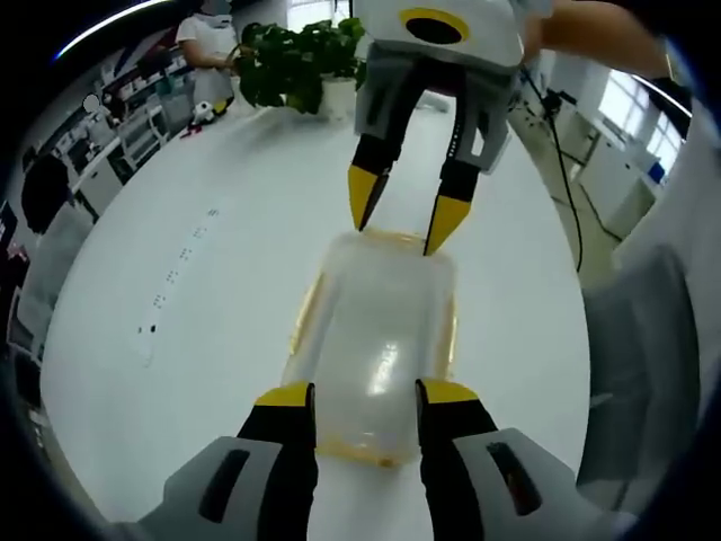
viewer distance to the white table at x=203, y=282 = 259 millimeters
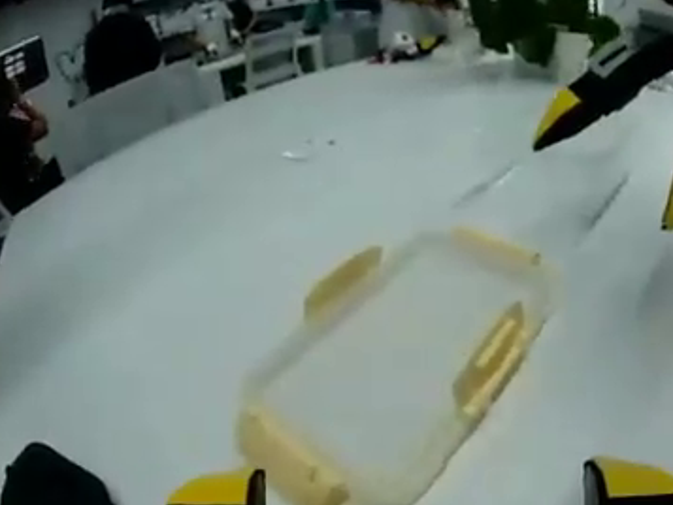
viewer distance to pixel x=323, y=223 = 334 millimeters
